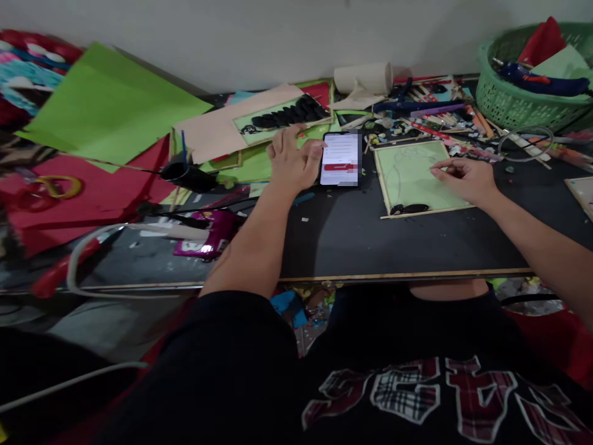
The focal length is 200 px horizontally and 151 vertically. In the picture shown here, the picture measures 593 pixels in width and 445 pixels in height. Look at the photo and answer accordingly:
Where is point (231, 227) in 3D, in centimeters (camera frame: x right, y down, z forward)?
(-10.0, 1.1, 43.3)

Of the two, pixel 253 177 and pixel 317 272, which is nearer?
pixel 317 272

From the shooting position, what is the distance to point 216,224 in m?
0.419

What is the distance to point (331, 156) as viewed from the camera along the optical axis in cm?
38.9

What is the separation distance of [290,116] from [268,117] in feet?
0.168

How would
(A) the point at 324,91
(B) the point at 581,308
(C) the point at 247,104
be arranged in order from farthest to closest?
(C) the point at 247,104
(A) the point at 324,91
(B) the point at 581,308

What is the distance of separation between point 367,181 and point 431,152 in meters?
0.153

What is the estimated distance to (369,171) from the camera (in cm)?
36.6

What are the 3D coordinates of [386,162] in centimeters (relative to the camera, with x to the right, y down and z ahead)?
(16.4, -15.9, 35.5)

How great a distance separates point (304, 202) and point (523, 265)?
39.4 centimetres

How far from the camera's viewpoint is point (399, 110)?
37.0 cm

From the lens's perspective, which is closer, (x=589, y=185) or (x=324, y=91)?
(x=589, y=185)

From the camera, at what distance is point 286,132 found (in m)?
0.362

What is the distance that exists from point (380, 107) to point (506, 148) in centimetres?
29.4

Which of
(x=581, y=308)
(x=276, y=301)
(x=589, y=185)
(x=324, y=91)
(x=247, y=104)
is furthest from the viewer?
(x=276, y=301)

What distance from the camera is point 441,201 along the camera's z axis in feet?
0.888

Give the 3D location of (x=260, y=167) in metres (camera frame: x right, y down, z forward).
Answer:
(-0.064, -0.150, 0.474)

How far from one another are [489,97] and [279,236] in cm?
50.0

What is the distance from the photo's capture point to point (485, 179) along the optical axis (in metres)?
0.201

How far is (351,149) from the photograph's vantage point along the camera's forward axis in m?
0.373

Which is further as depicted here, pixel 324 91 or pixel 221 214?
pixel 324 91

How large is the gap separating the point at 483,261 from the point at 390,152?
323 millimetres

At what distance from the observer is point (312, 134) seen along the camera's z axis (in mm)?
452
